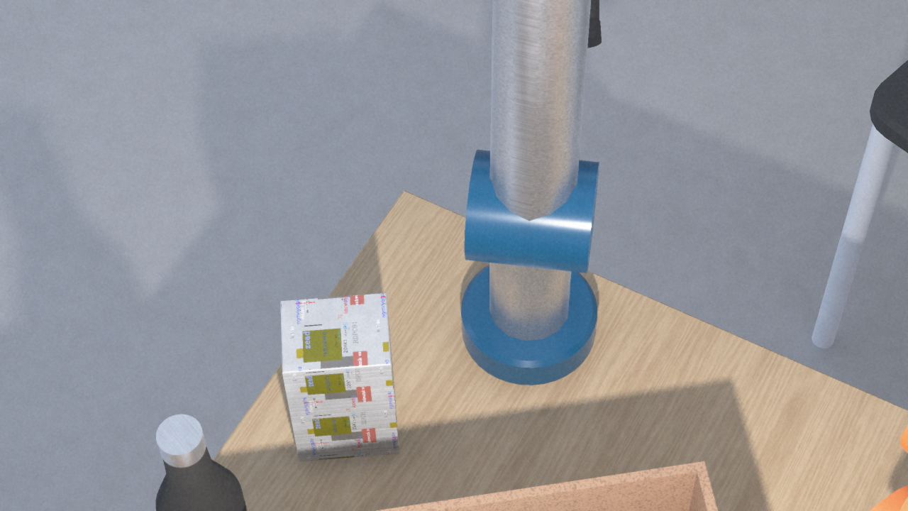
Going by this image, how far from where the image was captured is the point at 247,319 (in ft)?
7.303

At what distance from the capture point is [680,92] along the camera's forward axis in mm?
2431

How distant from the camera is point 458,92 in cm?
243.8

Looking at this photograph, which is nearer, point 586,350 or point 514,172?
point 514,172

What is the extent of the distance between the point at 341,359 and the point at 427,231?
25.7 centimetres

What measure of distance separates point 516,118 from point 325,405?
0.897 feet

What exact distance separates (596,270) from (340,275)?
1.103ft

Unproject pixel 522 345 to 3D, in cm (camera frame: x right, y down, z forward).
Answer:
(5.5, 7.2, 137.8)

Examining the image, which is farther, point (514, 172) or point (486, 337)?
point (486, 337)

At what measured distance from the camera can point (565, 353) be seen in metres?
1.374

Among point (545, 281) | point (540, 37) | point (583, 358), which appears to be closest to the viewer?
point (540, 37)

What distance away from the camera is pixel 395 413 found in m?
1.310

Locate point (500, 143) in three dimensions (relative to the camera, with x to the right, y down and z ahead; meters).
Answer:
(0.032, -0.078, 1.208)

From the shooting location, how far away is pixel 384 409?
4.278 ft

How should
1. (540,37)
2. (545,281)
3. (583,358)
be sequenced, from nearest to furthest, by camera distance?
(540,37), (545,281), (583,358)

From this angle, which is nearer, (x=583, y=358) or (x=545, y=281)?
(x=545, y=281)

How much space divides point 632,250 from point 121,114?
74.2 centimetres

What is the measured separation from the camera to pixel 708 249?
2.276 m

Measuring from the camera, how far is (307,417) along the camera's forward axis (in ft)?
4.282

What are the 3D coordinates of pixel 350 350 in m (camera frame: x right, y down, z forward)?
(-0.075, 0.070, 1.259)

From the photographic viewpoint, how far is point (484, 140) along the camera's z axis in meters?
2.388

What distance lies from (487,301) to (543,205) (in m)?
0.183

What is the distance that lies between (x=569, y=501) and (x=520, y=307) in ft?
0.718
